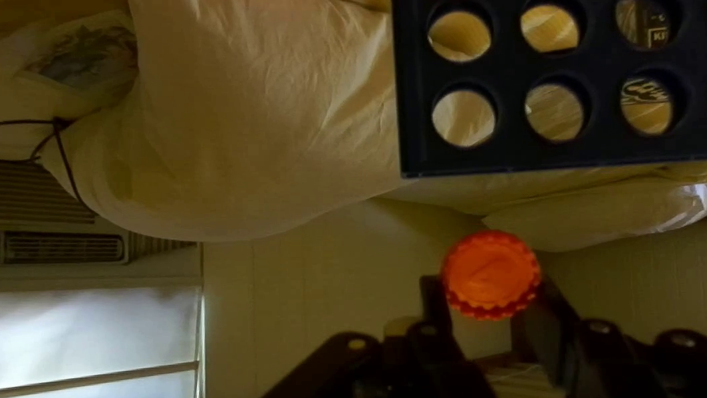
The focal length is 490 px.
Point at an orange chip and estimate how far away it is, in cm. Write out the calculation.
Location: (492, 271)
Edges: (444, 286), (539, 264)
Size in the image = sqrt((539 - 444)^2 + (286 - 264)^2) = 98 px
True size: about 3.2 cm
Depth = focal length * true size / size in the image = 490 * 3.2 / 98 = 16.0 cm
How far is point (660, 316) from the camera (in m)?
1.681
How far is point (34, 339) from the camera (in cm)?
104.3
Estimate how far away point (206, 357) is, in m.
1.286
